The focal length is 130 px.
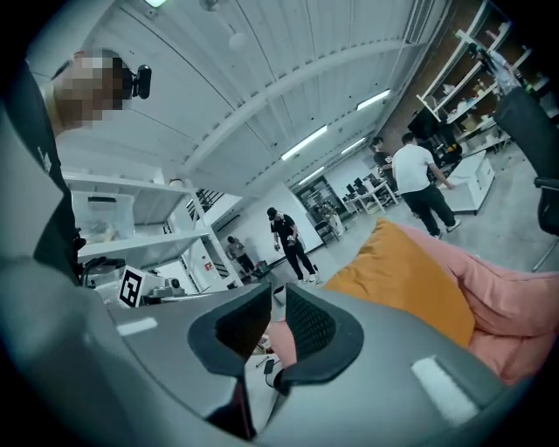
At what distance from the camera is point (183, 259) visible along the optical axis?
119.7 cm

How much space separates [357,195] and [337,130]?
2287mm

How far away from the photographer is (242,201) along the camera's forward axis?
14.133 ft

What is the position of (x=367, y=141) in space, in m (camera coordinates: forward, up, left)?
(4.770, 3.363, -3.849)

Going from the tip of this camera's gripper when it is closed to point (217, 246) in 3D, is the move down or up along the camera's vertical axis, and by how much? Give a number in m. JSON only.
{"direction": "down", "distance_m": 0.185}

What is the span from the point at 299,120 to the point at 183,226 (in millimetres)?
2876

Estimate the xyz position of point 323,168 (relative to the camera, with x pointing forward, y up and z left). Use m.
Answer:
(4.912, 1.966, -1.710)

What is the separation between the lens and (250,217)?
504.9 centimetres

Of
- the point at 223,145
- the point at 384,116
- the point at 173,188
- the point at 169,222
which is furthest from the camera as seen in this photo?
the point at 384,116

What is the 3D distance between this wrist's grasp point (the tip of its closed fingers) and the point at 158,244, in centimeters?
89.7

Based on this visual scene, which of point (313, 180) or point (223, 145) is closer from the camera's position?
point (223, 145)

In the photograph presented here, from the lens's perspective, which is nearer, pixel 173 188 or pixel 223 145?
pixel 173 188

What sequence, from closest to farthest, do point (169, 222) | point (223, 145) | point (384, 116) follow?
point (169, 222), point (223, 145), point (384, 116)

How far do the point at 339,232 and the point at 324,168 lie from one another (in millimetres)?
2615

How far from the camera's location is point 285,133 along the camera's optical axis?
2.287 metres

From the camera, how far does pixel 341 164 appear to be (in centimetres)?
516.4

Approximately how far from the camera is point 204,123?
4.854ft

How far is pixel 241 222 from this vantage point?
5.103 metres

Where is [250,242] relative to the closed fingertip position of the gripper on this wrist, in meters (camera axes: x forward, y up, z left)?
(4.901, -0.896, 1.155)

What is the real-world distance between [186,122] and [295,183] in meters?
4.321

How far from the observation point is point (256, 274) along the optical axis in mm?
4398

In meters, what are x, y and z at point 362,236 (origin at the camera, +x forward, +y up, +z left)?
(2.915, -0.450, -2.018)

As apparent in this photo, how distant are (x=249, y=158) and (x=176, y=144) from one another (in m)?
1.565

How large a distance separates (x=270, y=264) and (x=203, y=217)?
13.772 feet

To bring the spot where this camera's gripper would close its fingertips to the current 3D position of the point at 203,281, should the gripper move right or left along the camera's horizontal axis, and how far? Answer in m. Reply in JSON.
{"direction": "left", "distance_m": 0.790}

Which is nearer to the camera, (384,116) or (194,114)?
(194,114)

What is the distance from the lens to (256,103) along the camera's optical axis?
1472mm
